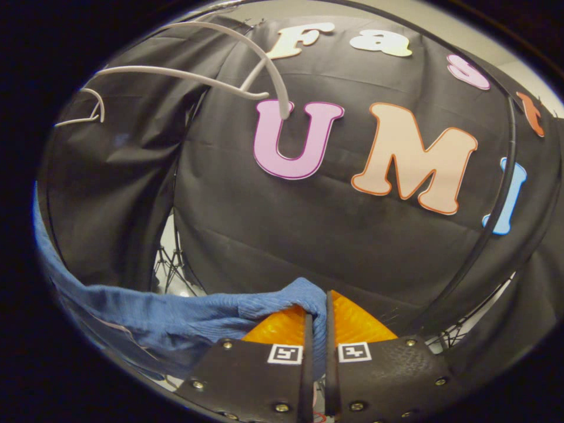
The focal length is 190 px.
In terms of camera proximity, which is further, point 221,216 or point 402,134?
point 221,216

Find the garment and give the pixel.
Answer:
[175,314]

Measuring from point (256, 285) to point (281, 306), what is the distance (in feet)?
2.000

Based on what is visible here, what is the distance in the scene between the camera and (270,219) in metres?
0.588

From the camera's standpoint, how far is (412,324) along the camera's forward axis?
0.500 m

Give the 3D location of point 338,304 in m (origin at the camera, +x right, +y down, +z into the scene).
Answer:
(0.036, 0.072, 0.110)

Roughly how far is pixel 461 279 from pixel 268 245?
28.48 inches

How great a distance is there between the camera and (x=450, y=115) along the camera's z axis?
303 mm

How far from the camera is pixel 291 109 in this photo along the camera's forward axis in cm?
49.7

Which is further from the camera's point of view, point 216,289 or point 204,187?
point 216,289

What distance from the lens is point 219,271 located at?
71.6 cm

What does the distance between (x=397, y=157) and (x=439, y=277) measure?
18.67 inches

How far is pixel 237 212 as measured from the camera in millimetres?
630

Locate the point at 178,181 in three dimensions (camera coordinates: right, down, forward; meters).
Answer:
(-0.447, -0.141, 0.700)

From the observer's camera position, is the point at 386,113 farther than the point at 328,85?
No

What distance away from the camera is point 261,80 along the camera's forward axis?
526 millimetres

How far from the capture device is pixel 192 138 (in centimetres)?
67.5

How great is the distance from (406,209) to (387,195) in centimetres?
7.5
